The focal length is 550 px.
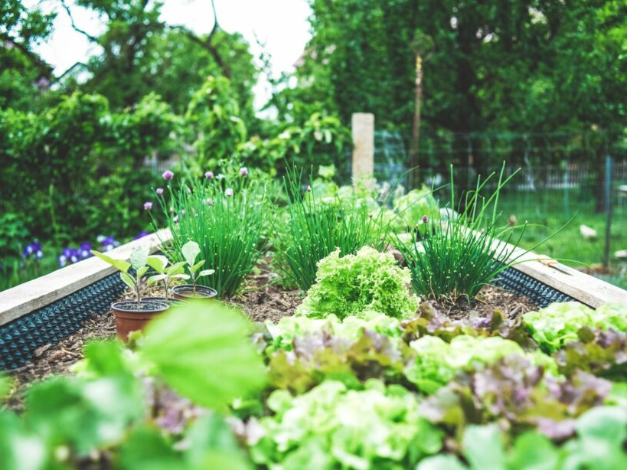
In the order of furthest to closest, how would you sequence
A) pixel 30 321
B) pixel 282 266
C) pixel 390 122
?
pixel 390 122, pixel 282 266, pixel 30 321

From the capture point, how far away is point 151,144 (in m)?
5.85

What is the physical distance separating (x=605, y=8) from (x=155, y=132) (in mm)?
8196

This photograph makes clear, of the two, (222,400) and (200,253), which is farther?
(200,253)

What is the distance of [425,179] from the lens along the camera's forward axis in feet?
28.3

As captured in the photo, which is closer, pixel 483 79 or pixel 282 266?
pixel 282 266

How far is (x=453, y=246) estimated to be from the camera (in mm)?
2360

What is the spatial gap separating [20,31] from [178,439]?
18.8 feet

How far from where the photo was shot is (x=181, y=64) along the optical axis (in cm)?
1652

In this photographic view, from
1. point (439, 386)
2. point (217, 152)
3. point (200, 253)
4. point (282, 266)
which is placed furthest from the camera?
point (217, 152)

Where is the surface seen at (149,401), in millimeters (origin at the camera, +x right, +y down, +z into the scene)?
(-328, 333, 1104)

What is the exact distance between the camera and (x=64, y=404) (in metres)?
0.84

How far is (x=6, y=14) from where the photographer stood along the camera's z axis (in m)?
4.82

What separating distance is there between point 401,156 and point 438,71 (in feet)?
9.80

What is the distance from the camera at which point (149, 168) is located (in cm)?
613

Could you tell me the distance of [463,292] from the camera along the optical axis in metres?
2.46

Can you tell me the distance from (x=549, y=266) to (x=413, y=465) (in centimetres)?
188

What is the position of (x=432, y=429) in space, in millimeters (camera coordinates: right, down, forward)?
(247, 405, 1140)

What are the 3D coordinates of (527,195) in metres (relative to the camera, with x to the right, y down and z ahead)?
(3.75, -0.69, 9.55)

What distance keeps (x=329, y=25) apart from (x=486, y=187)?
3.89m

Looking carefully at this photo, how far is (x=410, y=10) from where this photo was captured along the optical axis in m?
8.87

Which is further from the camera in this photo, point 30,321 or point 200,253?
point 200,253

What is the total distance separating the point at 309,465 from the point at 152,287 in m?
1.91
